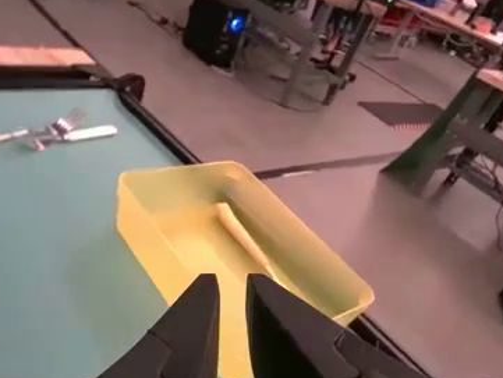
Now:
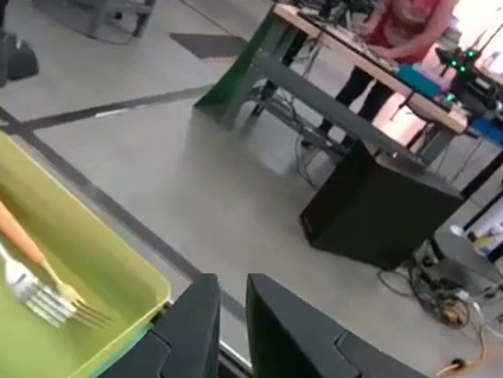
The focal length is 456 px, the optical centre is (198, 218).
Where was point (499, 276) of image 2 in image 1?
out of view
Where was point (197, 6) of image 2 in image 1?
[389, 75]
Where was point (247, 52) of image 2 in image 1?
[442, 119]
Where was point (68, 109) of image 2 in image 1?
[259, 169]
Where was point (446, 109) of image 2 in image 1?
out of view
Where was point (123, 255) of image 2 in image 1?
[332, 265]
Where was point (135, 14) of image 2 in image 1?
[326, 85]
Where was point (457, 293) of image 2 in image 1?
out of view
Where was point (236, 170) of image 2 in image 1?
[423, 238]
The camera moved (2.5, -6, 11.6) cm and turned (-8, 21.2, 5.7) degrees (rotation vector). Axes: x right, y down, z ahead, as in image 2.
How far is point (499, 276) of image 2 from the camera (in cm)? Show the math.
In image 1: out of view, so can't triangulate
Depth ≈ 301.5 cm
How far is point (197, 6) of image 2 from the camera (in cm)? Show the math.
In image 1: (389, 75)
Lens distortion: small
Corrected for the turn = (389, 75) rotated by (8, -21.2, -5.7) degrees = (198, 5)
Shift in x = 198 − 197 = 1 px, too small to triangulate
Depth ≈ 508.7 cm
